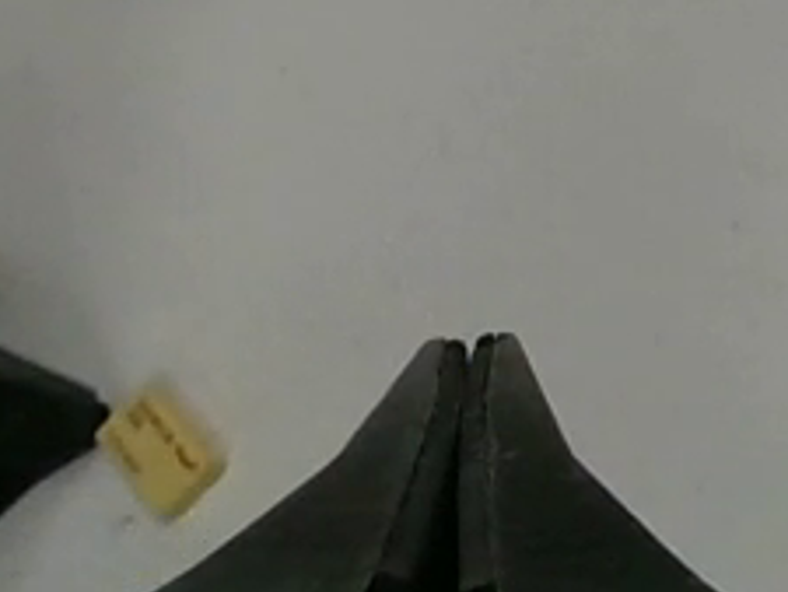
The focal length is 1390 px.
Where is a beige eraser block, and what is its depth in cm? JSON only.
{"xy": [169, 457], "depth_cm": 39.5}
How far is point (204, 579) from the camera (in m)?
0.085
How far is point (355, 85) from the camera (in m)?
0.418
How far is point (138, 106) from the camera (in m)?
0.433
